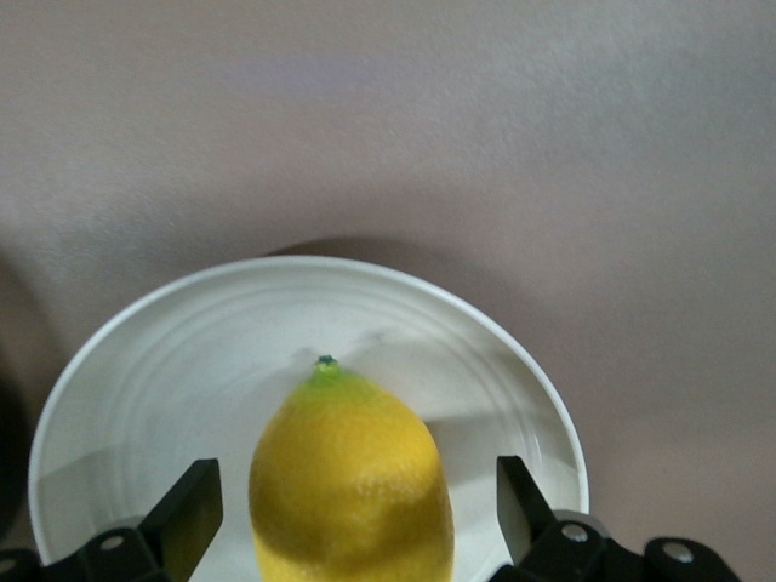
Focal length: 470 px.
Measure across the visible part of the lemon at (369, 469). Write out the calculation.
Real size ≈ 5.8 cm
Opposite edges: (251, 469), (441, 469)
Apparent size = 441 - 251 = 190 px
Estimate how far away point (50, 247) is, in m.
0.17
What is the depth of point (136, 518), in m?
0.17
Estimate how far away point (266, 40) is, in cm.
15.6
